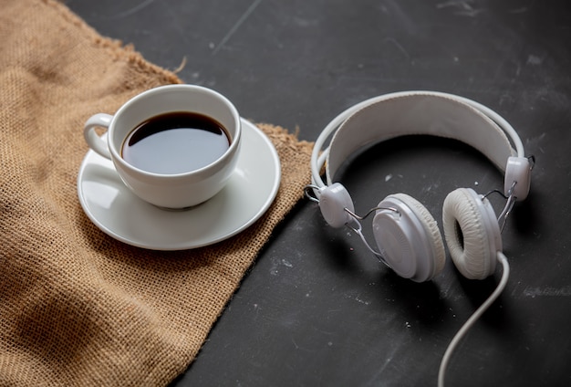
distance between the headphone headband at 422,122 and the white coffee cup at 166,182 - 22.8 centimeters
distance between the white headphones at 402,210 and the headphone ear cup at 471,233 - 4.9 centimeters
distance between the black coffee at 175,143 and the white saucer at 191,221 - 6.0 centimeters
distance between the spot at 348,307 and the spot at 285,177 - 12.9 centimeters
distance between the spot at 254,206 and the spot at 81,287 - 14.6 centimeters
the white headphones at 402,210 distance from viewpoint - 73.3 centimeters
